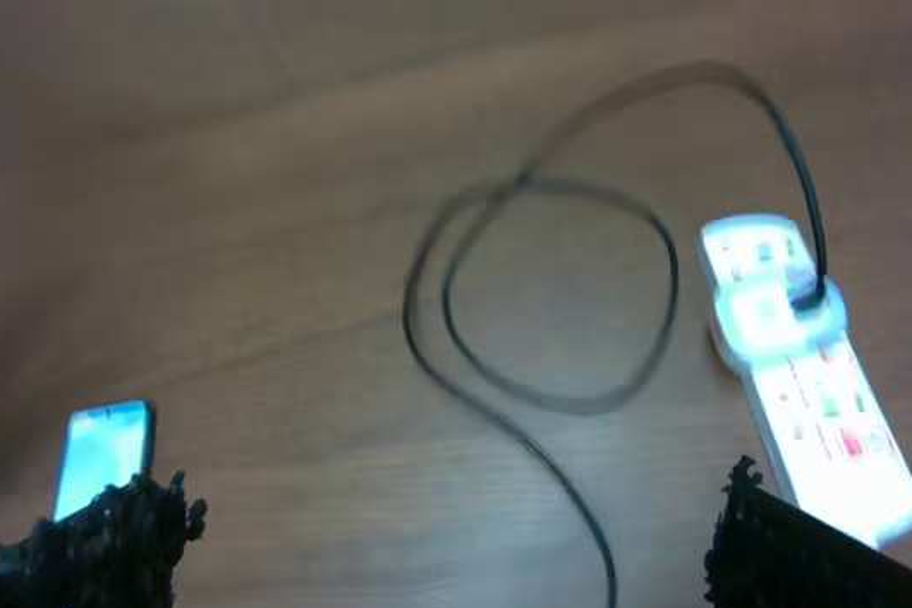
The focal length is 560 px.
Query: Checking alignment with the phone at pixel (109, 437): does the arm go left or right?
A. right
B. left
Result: B
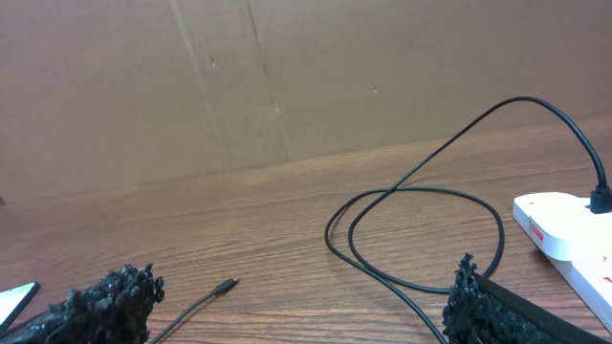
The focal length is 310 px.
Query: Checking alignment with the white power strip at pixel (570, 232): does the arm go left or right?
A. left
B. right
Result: B
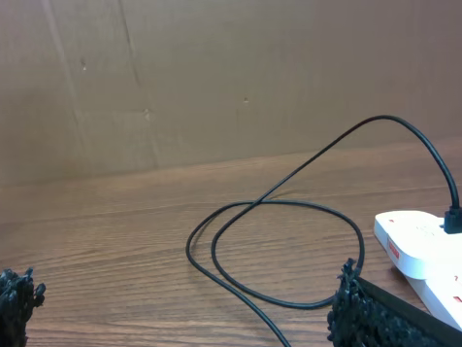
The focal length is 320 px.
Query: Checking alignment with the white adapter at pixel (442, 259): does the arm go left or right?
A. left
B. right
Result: B
